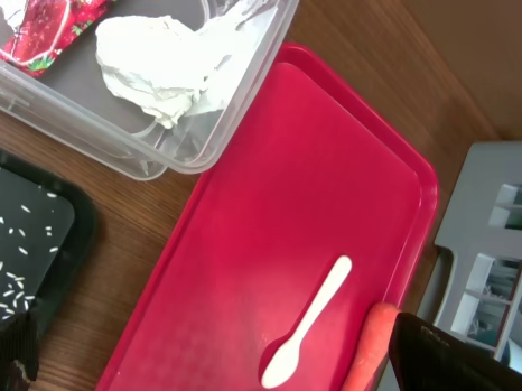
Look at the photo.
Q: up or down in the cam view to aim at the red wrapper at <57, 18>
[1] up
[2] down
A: 1
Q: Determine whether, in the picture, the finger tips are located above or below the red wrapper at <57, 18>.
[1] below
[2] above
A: 1
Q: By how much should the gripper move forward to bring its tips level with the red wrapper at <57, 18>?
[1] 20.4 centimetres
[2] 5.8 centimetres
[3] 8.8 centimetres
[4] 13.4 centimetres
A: 1
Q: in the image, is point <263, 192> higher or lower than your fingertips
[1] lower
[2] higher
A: 2
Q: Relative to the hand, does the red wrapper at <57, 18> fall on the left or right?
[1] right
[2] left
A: 2
